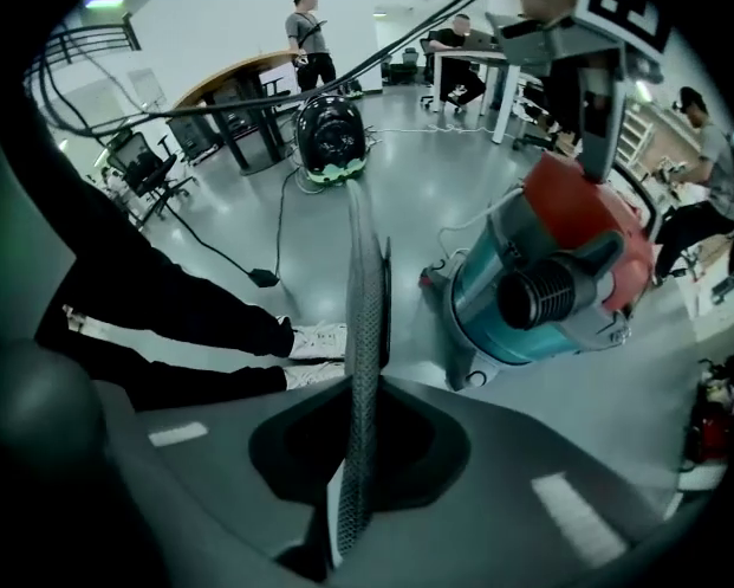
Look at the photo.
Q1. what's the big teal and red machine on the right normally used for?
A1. vacuuming up dirt

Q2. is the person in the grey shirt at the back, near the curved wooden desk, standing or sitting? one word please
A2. standing

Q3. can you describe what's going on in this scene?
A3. it's a wide fisheye view of a bright workspace with a shiny grey floor, desks and office chairs. a large teal vacuum with a red top is on the right, and a shiny black rounded object sits on the floor further back. a few people are around the room, and someone in black trousers and white shoes is close by on the left.

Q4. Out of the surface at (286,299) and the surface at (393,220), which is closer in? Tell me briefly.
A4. The surface at (286,299), by the look of it.

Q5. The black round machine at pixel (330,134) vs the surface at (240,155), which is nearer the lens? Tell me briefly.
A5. The closer one is the black round machine at pixel (330,134).

